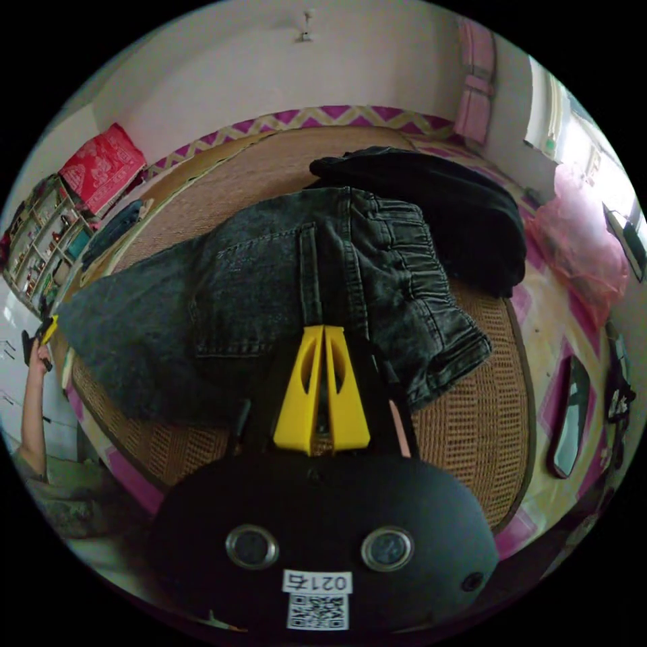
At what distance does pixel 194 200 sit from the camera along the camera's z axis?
15.34 inches

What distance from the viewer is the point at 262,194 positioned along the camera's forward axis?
32.8 centimetres

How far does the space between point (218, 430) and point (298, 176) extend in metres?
0.493

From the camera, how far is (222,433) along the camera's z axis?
0.473 feet

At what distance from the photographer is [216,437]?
5.61 inches

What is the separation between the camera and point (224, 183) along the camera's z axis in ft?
1.349

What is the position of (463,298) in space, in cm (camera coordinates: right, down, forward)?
(15.1, -3.3, 17.6)

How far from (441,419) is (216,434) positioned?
0.657ft

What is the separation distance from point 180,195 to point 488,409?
91.7 centimetres

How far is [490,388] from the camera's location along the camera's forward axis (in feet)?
0.442

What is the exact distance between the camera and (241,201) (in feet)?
1.061

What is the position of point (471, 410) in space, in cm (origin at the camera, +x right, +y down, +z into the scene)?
(12.9, 7.2, 13.0)

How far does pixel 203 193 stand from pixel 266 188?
0.816 ft

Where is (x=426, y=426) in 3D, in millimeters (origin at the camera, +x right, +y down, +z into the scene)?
(83, 81, 132)

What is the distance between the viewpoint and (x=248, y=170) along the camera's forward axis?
439 millimetres

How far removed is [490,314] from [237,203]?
47.1 centimetres

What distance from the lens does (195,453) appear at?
135 mm
